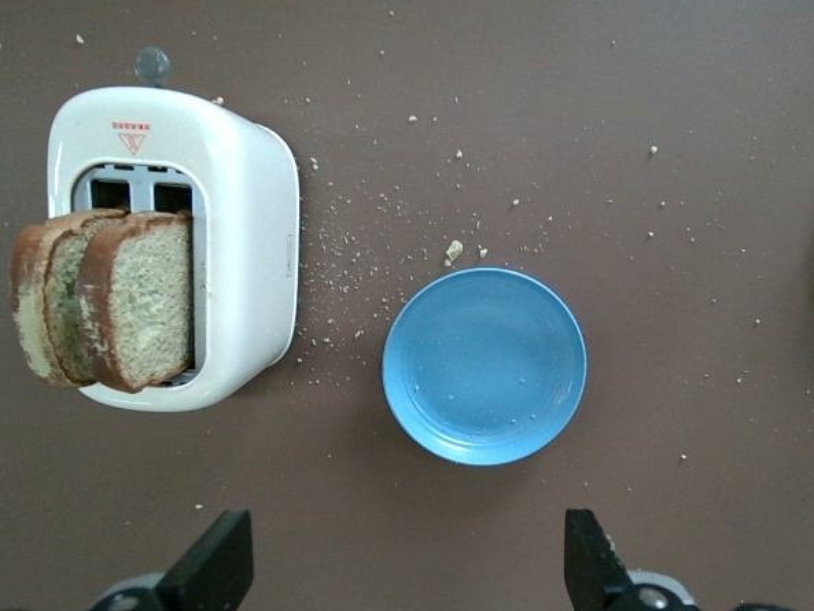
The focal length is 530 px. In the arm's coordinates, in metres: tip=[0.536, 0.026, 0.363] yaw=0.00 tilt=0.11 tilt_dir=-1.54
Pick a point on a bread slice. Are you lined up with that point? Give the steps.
Bread slice: at (47, 256)
Spot straight below the gripper: (431, 311)
Offset right in the image ≈ -0.204 m
Offset up in the image ≈ 0.074 m
Image right, in the arm's axes = (cos(yaw), sin(yaw)) = (cos(0.00), sin(0.00)) = (1.000, 0.000)
Image up, in the arm's axes = (-sin(yaw), cos(yaw)) = (0.000, 1.000)
Move = offset right × image right + offset up × image up = -0.204 × (1.000, 0.000) + 0.074 × (0.000, 1.000) = (-0.204, 0.074) m
Goal = tip + move = (0.536, 0.026) + (-0.204, 0.074) = (0.332, 0.100) m
Distance to move = √((-0.204)² + 0.074²) = 0.217 m
Lined up (within 0.02 m)? 0.217 ≥ 0.02, so no
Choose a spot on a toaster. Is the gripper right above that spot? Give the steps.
Toaster: at (142, 148)
Spot straight below the gripper: (431, 311)
Offset right in the image ≈ -0.181 m
Offset up in the image ≈ 0.138 m
Image right, in the arm's axes = (cos(yaw), sin(yaw)) = (cos(0.00), sin(0.00)) = (1.000, 0.000)
Image up, in the arm's axes = (-sin(yaw), cos(yaw)) = (0.000, 1.000)
Move = offset right × image right + offset up × image up = -0.181 × (1.000, 0.000) + 0.138 × (0.000, 1.000) = (-0.181, 0.138) m
Goal = tip + move = (0.536, 0.026) + (-0.181, 0.138) = (0.355, 0.164) m
Distance to move = √((-0.181)² + 0.138²) = 0.228 m
Lined up (within 0.02 m)? 0.228 ≥ 0.02, so no
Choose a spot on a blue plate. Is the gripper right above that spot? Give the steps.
Blue plate: at (483, 368)
Spot straight below the gripper: (431, 311)
Offset right in the image ≈ 0.051 m
Offset up in the image ≈ -0.060 m
Image right, in the arm's axes = (cos(yaw), sin(yaw)) = (cos(0.00), sin(0.00)) = (1.000, 0.000)
Image up, in the arm's axes = (-sin(yaw), cos(yaw)) = (0.000, 1.000)
Move = offset right × image right + offset up × image up = 0.051 × (1.000, 0.000) + (-0.060) × (0.000, 1.000) = (0.051, -0.060) m
Goal = tip + move = (0.536, 0.026) + (0.051, -0.060) = (0.587, -0.034) m
Distance to move = √(0.051² + (-0.060)²) = 0.079 m
Lined up (within 0.02 m)? 0.079 ≥ 0.02, so no
